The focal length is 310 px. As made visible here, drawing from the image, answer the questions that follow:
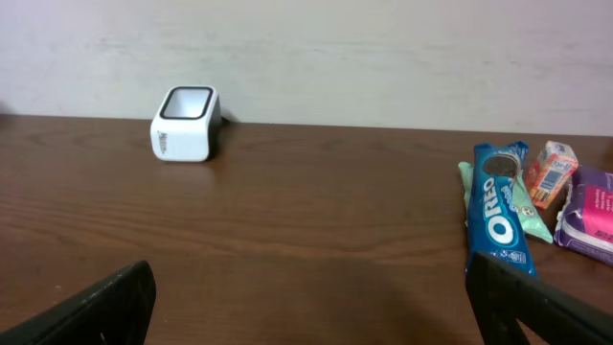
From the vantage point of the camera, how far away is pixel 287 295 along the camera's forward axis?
0.926 ft

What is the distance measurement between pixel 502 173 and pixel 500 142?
0.252m

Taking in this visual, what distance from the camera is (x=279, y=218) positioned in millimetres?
376

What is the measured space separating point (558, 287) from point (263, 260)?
0.934 feet

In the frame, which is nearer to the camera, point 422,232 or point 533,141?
point 422,232

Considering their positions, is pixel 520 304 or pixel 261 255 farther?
pixel 261 255

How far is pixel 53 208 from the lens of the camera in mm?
384

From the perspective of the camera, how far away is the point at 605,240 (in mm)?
305

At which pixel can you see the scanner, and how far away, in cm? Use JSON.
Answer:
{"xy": [184, 126], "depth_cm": 46.0}

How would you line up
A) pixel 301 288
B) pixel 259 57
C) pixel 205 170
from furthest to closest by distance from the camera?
pixel 259 57 → pixel 205 170 → pixel 301 288

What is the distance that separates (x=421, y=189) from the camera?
1.412 feet

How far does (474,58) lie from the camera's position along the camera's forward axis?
1.754ft

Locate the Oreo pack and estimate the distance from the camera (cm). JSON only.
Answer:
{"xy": [493, 216], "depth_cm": 31.8}

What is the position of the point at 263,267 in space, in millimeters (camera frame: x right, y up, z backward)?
(-40, -97, -310)

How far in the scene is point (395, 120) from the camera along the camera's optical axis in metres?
0.603

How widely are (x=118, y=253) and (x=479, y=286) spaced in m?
0.343

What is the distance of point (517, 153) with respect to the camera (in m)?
0.369

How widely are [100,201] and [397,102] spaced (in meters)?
0.505

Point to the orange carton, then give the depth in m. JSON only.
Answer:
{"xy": [548, 172], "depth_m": 0.379}

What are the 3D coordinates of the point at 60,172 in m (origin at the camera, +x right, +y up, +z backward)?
(-0.362, -0.001, -0.458)
